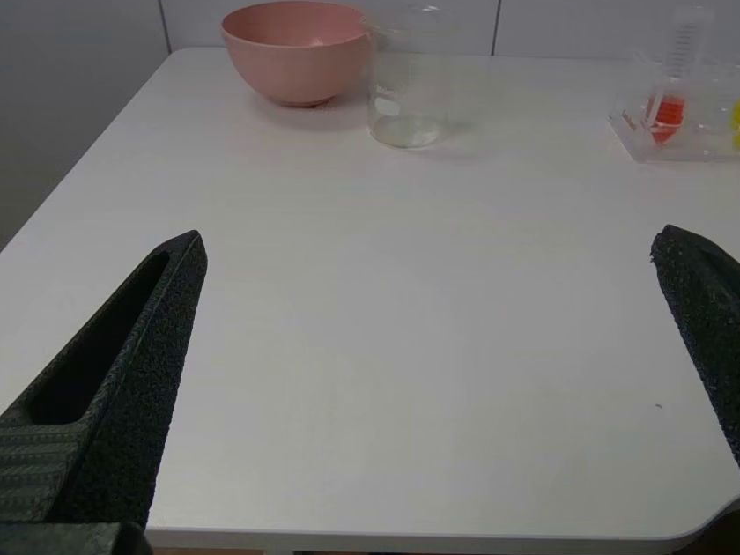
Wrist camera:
Estimate the camera's range to the surface at (x=718, y=493). (Unit: inches)
10.5
Does the camera see the surface at (x=368, y=173) from a shorter distance than the surface at (x=162, y=483)? Write 1 for yes and 0 for no.
0
Need depth of the surface at (x=404, y=183) from the camera. (Unit: inches)
18.1
What's the as-the-crow-flies distance from the surface at (x=317, y=430) to the surface at (x=616, y=307), in inches?
8.0
In three-dimensional space, how far apart are the surface at (x=718, y=493) and the surface at (x=622, y=537), in inches?
2.3
